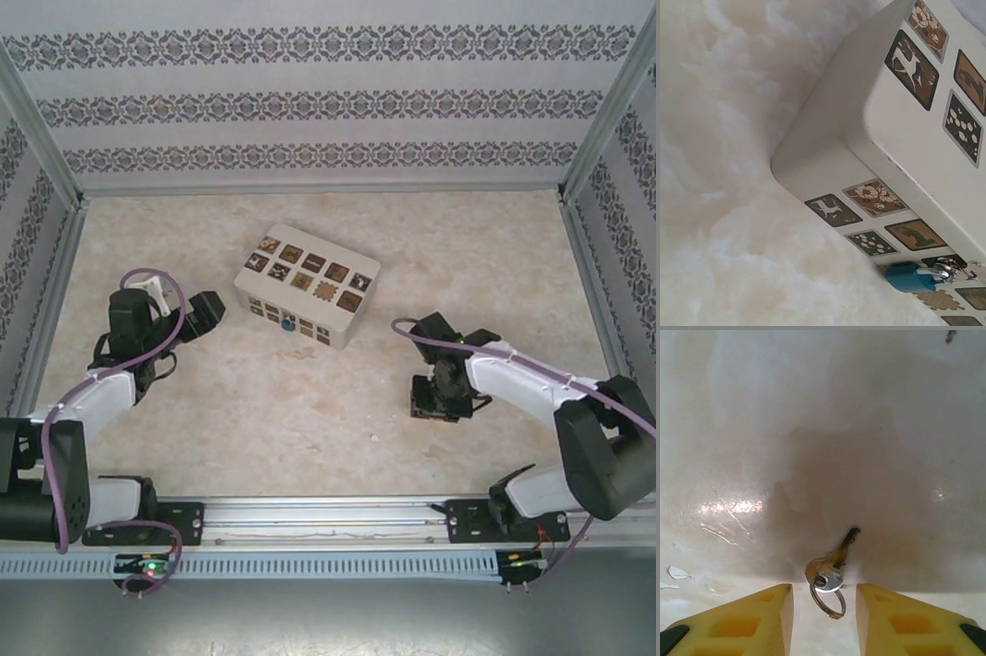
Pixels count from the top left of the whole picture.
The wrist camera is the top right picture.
How far to the side of the end effector does the padlock at (x=910, y=276) lie in cm? A rough figure will do.
Answer: 6 cm to the right
Which side of the fingers is the cream box at (x=929, y=160) on, and how far over in cm? A rough figure will do.
Answer: 6 cm to the right
How far in front of the tool tip does the cream box at (x=929, y=160) sit along the gripper's axis, ignoring sideways offset in cm? A rough figure will do.
Answer: 10 cm
How far forward until the jaws are level with the padlock at (x=910, y=276) in cm? A rough figure will do.
Answer: 10 cm
